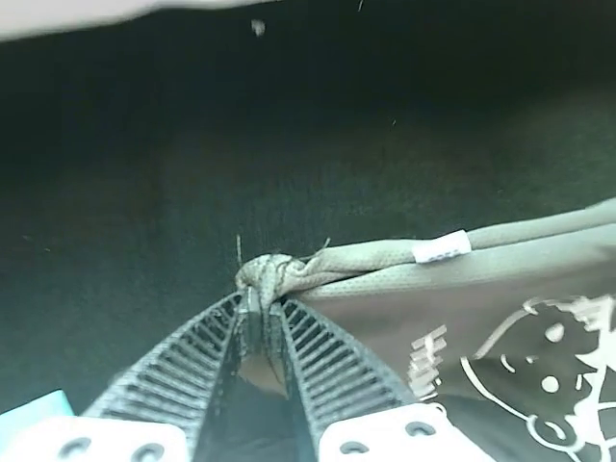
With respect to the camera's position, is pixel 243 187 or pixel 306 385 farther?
pixel 243 187

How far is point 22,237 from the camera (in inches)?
11.14

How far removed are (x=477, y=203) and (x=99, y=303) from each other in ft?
0.774

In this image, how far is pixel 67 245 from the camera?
279 mm

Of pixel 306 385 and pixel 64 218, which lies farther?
pixel 64 218

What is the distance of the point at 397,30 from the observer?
0.942 ft

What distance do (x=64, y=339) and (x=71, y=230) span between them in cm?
6.7

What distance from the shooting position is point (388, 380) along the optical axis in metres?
0.088

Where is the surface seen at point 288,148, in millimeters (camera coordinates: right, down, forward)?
(-6, -48, 278)

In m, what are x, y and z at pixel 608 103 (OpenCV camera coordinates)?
(0.189, -0.074, 0.266)

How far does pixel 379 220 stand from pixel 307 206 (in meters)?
0.045

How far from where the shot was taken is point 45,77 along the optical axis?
0.997ft

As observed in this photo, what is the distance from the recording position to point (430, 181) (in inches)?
10.45

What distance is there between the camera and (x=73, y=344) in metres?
0.266

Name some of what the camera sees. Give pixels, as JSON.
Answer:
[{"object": "grey shirt", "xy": [385, 289]}]

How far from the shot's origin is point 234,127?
0.284 m

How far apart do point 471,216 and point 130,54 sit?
247 mm
